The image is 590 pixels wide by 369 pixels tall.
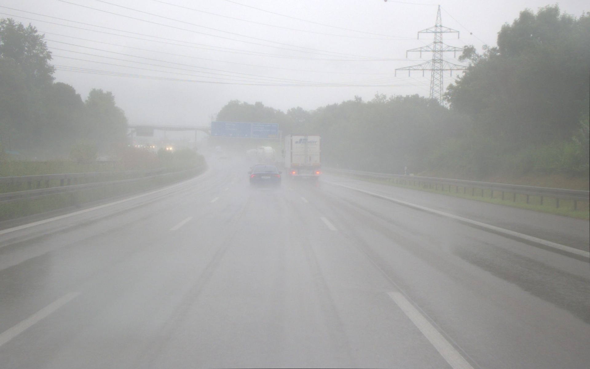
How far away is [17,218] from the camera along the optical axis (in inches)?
1085

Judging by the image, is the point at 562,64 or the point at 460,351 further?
the point at 562,64

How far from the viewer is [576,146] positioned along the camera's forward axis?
164ft

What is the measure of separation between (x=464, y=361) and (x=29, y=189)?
78.4 ft

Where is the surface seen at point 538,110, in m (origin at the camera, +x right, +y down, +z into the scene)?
(15.09, -4.30, 64.67)

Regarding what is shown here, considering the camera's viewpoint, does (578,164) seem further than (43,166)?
Yes

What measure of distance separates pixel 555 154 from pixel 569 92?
6.31 meters

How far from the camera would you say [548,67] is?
56814 millimetres

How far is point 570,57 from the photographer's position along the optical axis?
184ft

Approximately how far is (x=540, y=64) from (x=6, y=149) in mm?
31586

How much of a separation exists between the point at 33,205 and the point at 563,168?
30.4m

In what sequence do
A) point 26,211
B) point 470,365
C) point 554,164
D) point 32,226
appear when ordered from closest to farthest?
1. point 470,365
2. point 32,226
3. point 26,211
4. point 554,164

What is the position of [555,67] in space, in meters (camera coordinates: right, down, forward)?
(14.09, -6.04, 56.62)

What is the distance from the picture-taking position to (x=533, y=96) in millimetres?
65508

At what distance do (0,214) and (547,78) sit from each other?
3835 cm

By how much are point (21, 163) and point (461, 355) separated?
94.6ft

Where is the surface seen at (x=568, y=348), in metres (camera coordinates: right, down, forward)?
(2.27, 1.37, 8.68)

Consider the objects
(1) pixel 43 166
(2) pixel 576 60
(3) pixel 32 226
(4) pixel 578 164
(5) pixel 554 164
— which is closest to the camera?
(3) pixel 32 226

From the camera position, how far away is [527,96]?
65.3 meters

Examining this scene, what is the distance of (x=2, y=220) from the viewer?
1032 inches

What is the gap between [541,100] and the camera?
213 feet

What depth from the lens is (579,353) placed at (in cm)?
851

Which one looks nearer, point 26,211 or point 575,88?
point 26,211
